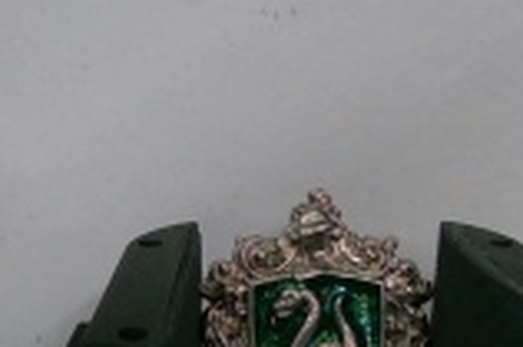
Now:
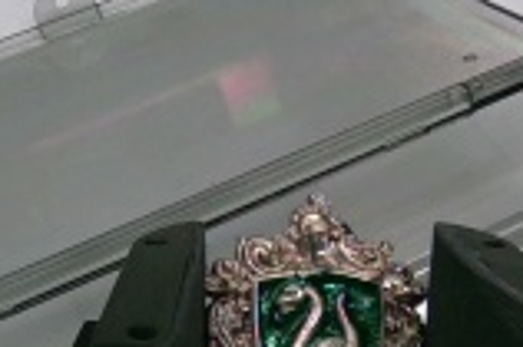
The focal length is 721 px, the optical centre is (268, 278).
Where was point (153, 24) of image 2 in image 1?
out of view
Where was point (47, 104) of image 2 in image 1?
out of view
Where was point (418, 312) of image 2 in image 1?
on the gripper
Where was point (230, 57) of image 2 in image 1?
out of view
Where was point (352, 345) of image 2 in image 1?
moved
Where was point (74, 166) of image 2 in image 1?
out of view
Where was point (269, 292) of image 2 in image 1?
moved
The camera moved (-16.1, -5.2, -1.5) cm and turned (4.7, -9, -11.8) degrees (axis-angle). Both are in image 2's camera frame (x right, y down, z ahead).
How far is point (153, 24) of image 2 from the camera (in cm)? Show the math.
In image 1: out of view, so can't triangulate
Estimated depth: about 23.4 cm
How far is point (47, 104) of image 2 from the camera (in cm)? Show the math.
In image 1: out of view, so can't triangulate
Estimated depth: about 21.8 cm
